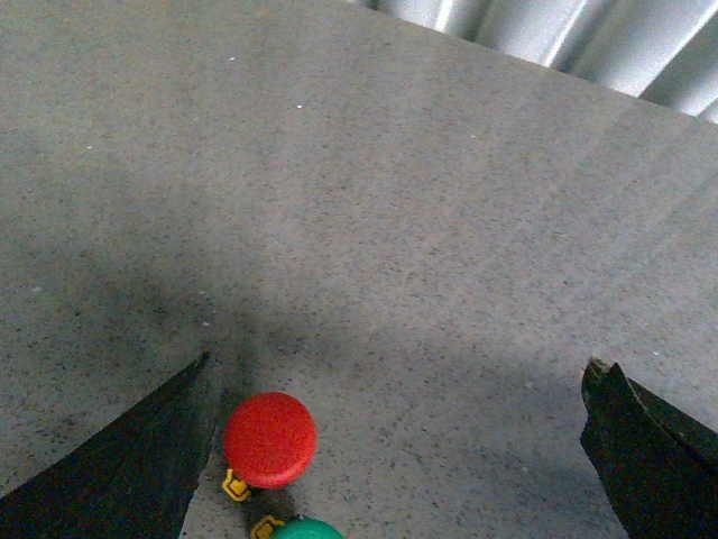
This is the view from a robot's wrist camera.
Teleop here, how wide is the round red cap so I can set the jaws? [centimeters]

3.7 centimetres

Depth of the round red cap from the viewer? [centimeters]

18.2 centimetres

